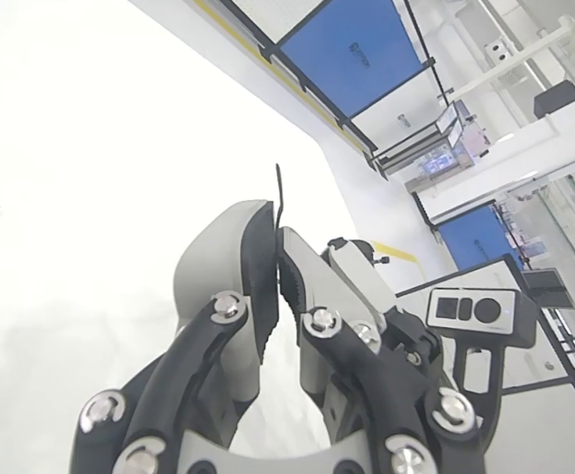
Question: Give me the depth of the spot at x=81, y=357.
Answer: 0.6ft

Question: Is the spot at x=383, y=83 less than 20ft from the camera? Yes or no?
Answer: yes

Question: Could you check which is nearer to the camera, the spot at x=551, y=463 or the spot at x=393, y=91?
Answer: the spot at x=551, y=463

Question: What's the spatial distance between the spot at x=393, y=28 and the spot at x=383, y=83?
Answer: 1.7ft

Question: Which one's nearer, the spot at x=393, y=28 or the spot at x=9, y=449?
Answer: the spot at x=9, y=449

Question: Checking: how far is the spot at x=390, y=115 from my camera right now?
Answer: 11.1ft

